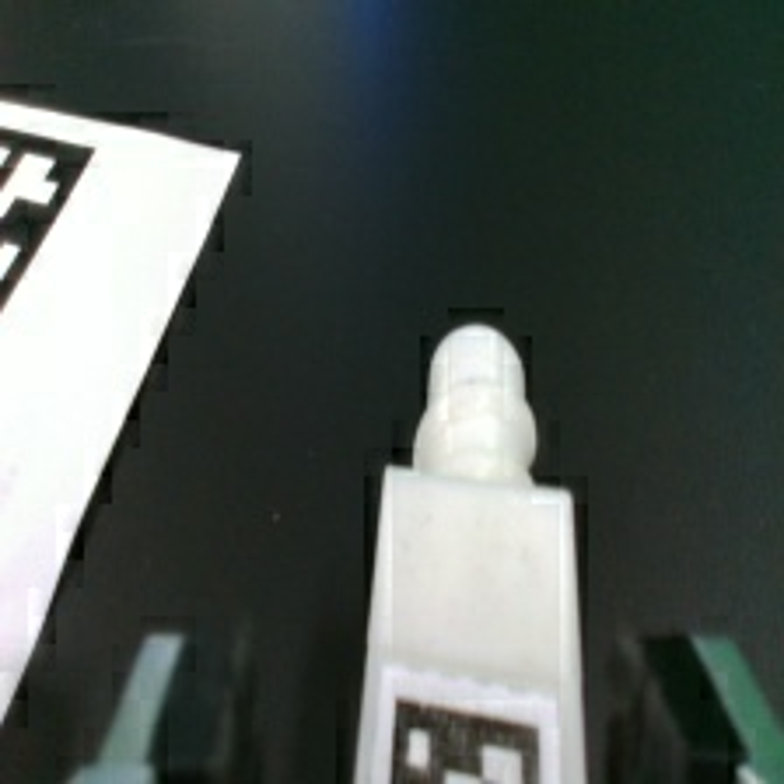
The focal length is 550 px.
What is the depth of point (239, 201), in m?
0.174
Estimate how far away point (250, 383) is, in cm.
14.4
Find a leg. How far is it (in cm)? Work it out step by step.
Pixel: (470, 579)
Edge pixels: (376, 554), (575, 554)
Apparent size = 575 − 376 = 199 px
Real size ≈ 3.0 cm
Distance from the camera = focal length × real size ÷ apparent size = 550 × 3.0 ÷ 199 = 8.3 cm
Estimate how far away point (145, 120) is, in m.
0.194
